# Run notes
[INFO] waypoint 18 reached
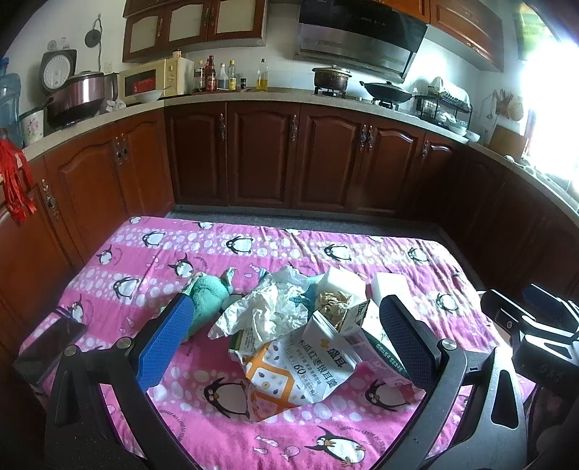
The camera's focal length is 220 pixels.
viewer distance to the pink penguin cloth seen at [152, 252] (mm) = 377
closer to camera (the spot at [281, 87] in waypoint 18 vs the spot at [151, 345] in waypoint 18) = spot at [151, 345] in waypoint 18
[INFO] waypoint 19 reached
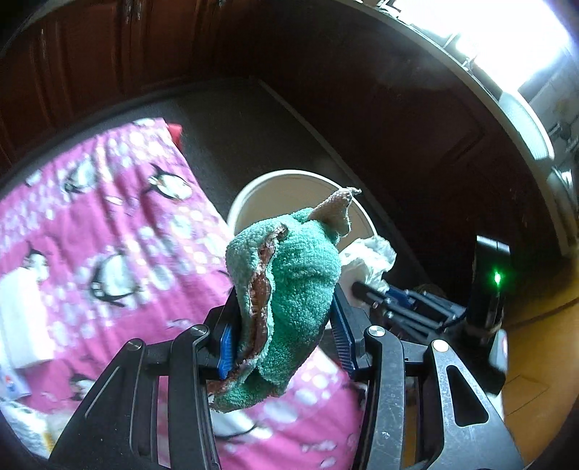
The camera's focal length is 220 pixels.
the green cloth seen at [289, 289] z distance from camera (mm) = 92
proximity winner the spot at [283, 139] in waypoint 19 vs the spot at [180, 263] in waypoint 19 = spot at [180, 263] in waypoint 19
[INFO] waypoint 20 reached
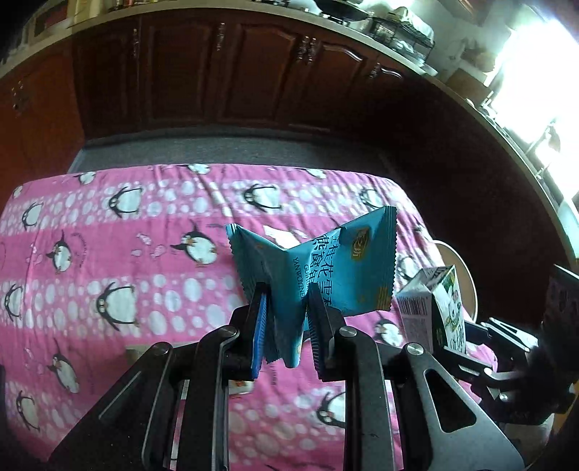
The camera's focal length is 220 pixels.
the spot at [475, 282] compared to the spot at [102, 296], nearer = spot at [102, 296]
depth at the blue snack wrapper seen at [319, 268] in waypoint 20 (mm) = 130
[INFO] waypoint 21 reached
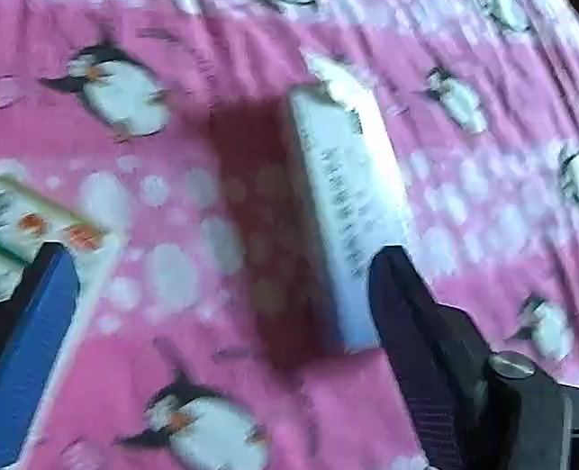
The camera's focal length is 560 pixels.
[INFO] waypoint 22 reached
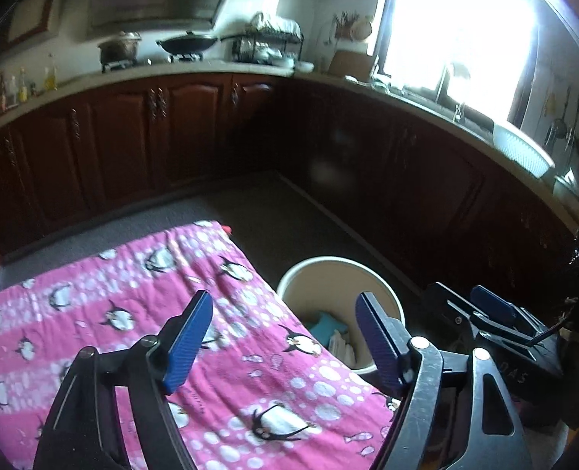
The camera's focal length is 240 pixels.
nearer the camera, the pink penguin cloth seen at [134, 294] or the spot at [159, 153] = pink penguin cloth seen at [134, 294]
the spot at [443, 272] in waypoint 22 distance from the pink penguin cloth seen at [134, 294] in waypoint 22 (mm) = 1116
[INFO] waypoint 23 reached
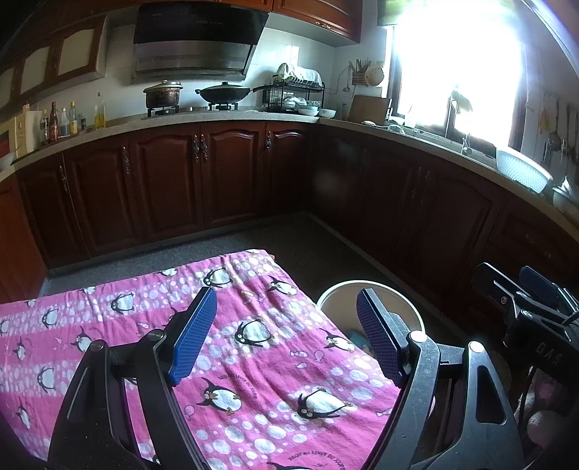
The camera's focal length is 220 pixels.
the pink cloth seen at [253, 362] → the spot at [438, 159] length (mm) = 1031
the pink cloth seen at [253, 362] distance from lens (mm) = 264
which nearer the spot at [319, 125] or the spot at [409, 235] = spot at [409, 235]
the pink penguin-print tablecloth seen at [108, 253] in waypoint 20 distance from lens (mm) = 194
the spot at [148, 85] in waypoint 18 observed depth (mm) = 1002
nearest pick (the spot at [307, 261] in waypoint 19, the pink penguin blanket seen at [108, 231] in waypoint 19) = spot at [307, 261] in waypoint 19
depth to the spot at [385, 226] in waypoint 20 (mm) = 138
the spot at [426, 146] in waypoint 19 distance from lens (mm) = 700
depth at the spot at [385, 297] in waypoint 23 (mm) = 533
